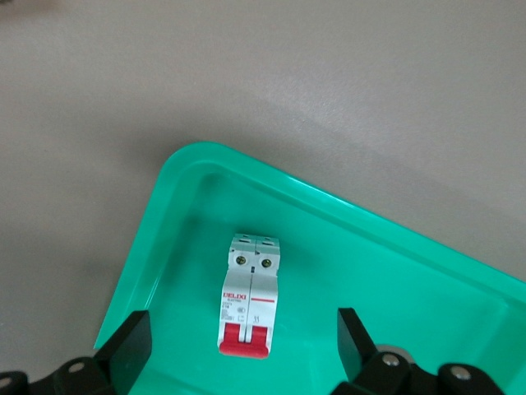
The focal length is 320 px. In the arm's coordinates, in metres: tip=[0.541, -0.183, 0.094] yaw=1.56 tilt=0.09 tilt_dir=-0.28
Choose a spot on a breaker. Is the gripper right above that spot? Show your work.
Breaker: at (249, 296)
Where the gripper would land: (249, 277)
Offset right in the picture ~ 0.000 m
Offset up in the picture ~ -0.008 m
Picture right, in the arm's axes = (cos(yaw), sin(yaw)) = (cos(1.56), sin(1.56)) = (0.011, 1.000)
Picture up, in the arm's axes = (-sin(yaw), cos(yaw)) = (-1.000, 0.011)
Move = offset right * picture right + offset up * picture up = 0.000 * (0.011, 1.000) + (-0.008) * (-1.000, 0.011) = (0.008, 0.000) m
Target = tip + move = (0.541, -0.183) + (0.008, 0.000) = (0.549, -0.183) m
Distance to move = sqrt(0.008**2 + 0.000**2) = 0.008 m
Lined up (within 0.02 m)? 0.008 < 0.02, so yes
